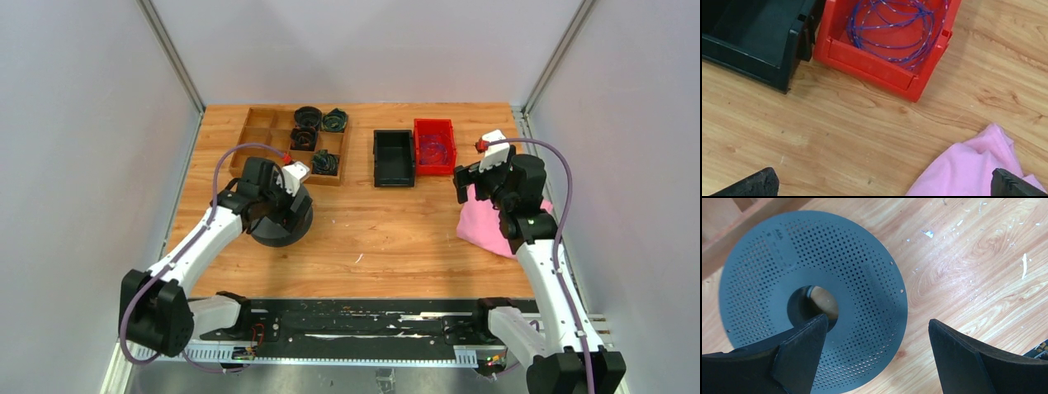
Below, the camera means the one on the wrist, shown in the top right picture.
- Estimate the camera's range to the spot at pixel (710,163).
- approx. 35.3 centimeters
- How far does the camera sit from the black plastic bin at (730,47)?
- approx. 35.3 centimeters
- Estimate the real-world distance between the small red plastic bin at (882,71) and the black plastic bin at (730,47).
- approx. 14.9 centimeters
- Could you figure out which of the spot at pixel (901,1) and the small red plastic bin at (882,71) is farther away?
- the spot at pixel (901,1)
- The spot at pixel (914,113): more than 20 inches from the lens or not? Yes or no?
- no
